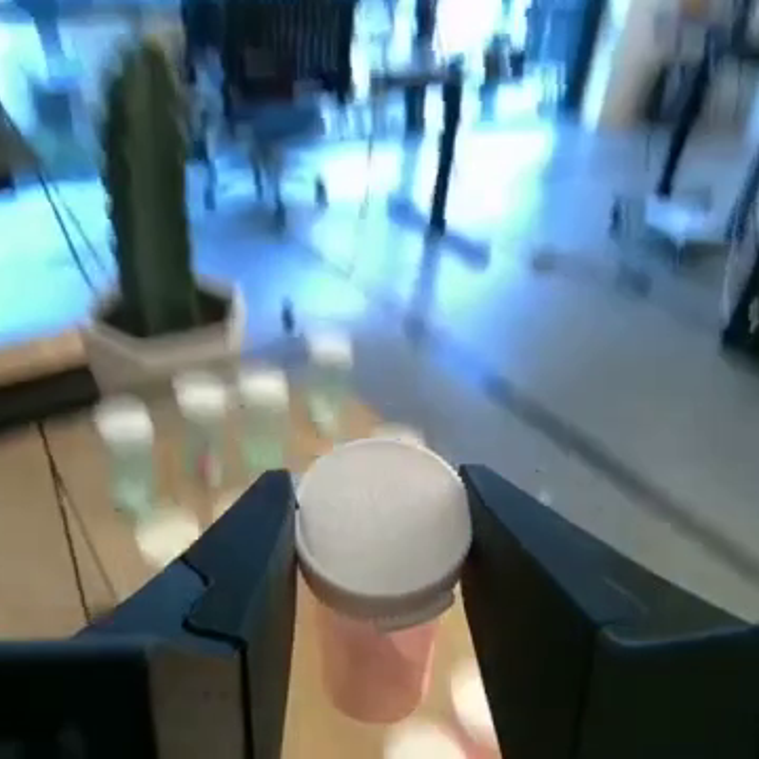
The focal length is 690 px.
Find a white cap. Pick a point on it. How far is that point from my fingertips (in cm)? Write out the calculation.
Where the fingertips would meet: at (379, 494), depth ≈ 10.9 cm
White cap: at (380, 519), depth ≈ 9.3 cm
Forward = object depth - fingertip depth = 9.3 - 10.9 = -1.6 cm
Right of the fingertips ≈ -0.1 cm
Down from the fingertips ≈ 0.1 cm
Straight-line distance = sqrt(forward^2 + right^2 + down^2) = sqrt((-1.6)^2 + (-0.1)^2 + 0.1^2) = 1.6 cm
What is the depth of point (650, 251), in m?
3.280
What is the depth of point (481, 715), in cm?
44.1
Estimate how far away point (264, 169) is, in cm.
346.7
